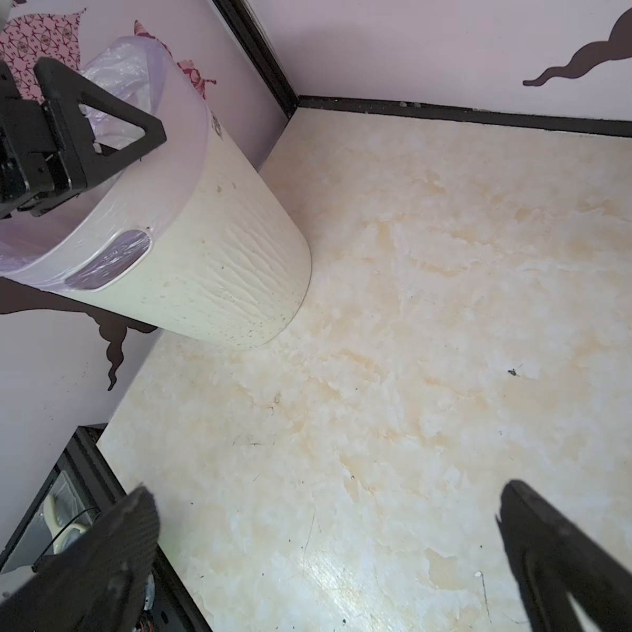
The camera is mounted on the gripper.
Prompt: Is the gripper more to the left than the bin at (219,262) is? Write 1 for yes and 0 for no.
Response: 0

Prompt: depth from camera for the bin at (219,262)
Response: about 380 mm

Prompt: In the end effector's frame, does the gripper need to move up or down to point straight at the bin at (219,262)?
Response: down

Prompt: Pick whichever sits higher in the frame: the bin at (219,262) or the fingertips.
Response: the bin at (219,262)

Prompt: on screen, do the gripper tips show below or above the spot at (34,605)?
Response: above

